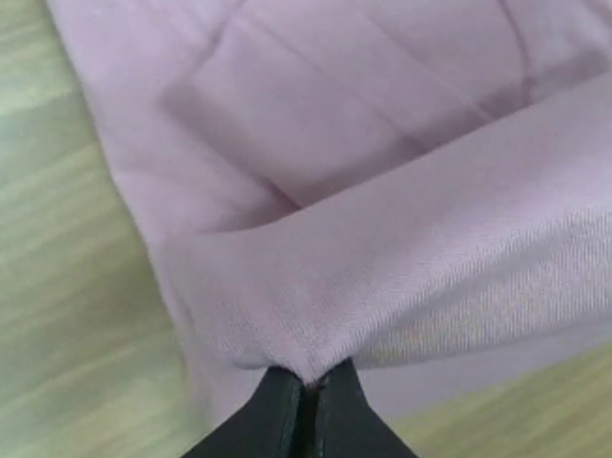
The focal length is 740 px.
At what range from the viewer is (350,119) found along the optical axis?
28.4 cm

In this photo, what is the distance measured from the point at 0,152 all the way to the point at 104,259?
0.05 m

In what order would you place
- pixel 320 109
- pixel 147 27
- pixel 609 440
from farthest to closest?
pixel 609 440 > pixel 320 109 > pixel 147 27

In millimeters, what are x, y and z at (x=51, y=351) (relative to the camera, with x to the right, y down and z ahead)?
(-92, 44, 268)

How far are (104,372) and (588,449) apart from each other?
221mm

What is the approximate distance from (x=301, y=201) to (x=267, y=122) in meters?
0.03

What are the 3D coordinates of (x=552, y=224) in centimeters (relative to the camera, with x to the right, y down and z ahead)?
(5.2, -0.1, 15.1)

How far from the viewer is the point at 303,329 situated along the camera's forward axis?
14.2 cm

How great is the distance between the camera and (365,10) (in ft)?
0.91

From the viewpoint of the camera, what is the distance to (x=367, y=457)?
8.6cm

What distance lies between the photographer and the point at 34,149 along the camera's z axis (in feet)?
0.85

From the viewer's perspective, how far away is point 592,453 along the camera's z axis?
332 mm

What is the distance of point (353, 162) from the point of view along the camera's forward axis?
0.943 feet

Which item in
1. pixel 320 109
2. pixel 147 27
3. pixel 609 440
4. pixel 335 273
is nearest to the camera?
pixel 335 273

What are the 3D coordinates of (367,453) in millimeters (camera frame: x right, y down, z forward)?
(7, 27, 87)

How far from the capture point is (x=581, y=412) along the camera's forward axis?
0.33 m

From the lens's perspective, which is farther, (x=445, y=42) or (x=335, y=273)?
(x=445, y=42)

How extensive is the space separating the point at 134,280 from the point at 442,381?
13.1cm

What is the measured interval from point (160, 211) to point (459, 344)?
14.8 cm

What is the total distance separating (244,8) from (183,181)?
2.58 inches

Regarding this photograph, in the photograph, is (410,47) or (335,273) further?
(410,47)

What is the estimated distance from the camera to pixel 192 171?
0.892ft
